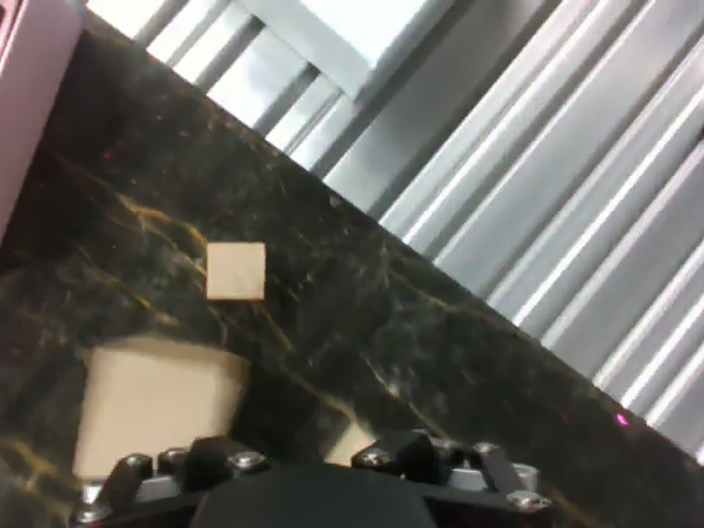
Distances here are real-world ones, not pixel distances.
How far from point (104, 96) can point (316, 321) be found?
7.12 inches

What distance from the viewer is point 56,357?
15.41 inches

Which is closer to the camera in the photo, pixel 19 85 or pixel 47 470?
pixel 19 85

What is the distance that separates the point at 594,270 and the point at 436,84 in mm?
147

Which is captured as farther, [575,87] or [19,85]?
[575,87]

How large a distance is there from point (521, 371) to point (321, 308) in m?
0.129

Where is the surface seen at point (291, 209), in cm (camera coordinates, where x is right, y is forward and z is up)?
(-3.6, 39.2, 3.3)

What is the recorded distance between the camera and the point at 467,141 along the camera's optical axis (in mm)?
395

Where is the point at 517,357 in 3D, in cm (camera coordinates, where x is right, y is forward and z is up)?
(10.1, 41.2, -5.7)

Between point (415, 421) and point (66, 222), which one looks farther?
point (415, 421)

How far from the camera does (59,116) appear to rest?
0.377 meters

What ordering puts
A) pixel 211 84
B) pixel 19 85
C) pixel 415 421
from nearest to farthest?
pixel 19 85, pixel 211 84, pixel 415 421

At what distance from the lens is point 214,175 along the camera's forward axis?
38.7 cm

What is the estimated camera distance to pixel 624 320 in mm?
414

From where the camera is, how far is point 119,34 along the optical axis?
1.229 feet

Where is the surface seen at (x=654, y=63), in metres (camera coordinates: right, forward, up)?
(0.177, 0.398, 0.117)

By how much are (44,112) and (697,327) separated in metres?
0.406

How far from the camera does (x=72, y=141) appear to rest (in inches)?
14.93

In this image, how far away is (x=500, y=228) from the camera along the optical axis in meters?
0.402

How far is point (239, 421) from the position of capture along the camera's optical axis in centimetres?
40.1

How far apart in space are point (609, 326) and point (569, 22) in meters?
0.182

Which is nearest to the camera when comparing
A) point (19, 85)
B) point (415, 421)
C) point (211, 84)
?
point (19, 85)

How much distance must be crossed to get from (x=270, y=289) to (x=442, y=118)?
144 mm
